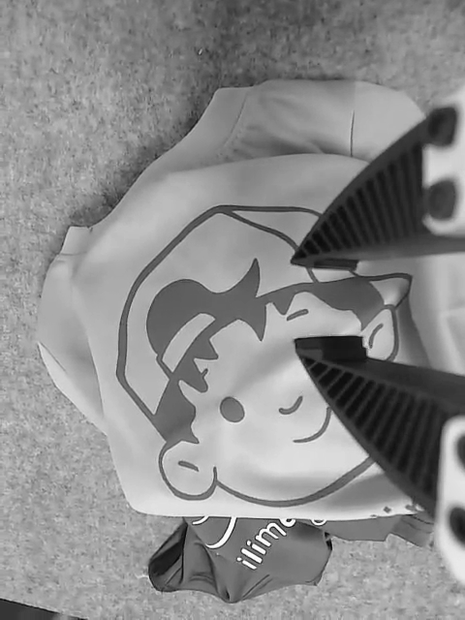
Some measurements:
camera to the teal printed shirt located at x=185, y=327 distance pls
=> approximately 18.8 cm
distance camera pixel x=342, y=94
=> approximately 22.2 cm
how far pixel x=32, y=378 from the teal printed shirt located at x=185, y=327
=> approximately 18.5 cm
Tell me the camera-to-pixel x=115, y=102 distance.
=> approximately 25.7 cm
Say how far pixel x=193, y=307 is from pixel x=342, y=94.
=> approximately 13.5 cm
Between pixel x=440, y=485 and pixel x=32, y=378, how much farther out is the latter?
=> approximately 24.1 cm
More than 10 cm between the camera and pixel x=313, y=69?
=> yes
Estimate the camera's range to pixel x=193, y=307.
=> approximately 18.8 cm
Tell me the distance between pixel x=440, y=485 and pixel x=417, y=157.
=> approximately 6.0 cm
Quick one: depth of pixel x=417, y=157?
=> approximately 8.3 cm
